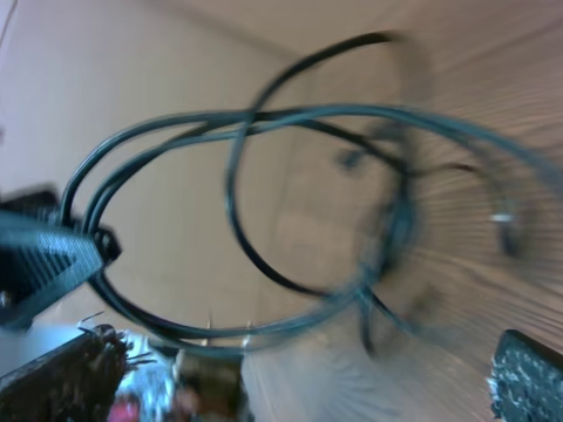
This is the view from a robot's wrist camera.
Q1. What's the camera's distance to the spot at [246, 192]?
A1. 37.7 in.

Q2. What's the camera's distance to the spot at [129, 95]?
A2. 33.0 in.

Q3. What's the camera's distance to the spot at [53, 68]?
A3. 31.3 in.

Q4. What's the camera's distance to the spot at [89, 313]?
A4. 34.3 in.

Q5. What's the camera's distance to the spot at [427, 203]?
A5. 15.7 in.

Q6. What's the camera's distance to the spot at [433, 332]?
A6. 13.5 in.

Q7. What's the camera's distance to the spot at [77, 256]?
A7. 7.6 in.

